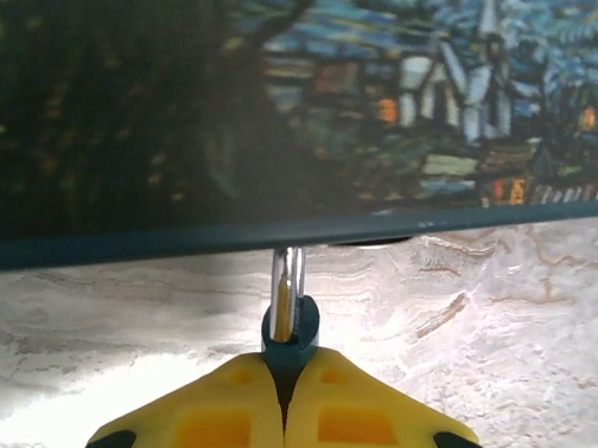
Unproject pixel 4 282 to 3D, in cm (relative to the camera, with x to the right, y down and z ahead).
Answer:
(-6.7, 1.3, 10.2)

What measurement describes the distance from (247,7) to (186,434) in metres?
0.059

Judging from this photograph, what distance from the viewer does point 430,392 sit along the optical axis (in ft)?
0.540

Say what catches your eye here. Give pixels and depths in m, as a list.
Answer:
- tiny blue padlock [291,336]: 0.087 m
- starry-night box [390,78]: 0.052 m

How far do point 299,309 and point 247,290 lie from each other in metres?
0.043

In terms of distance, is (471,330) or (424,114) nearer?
(424,114)

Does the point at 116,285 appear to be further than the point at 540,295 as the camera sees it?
No

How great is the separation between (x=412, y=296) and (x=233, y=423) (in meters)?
0.098

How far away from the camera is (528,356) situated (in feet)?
0.608

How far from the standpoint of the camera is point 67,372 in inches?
4.35

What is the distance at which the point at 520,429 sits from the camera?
0.619 ft

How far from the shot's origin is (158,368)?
121 mm

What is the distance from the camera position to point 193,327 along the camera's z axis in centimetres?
12.4

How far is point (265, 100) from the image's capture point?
46mm

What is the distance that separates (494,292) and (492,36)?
13.3 centimetres

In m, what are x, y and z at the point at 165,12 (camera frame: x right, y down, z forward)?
(-0.012, -0.019, 0.041)

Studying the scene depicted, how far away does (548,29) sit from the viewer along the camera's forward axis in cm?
6.2
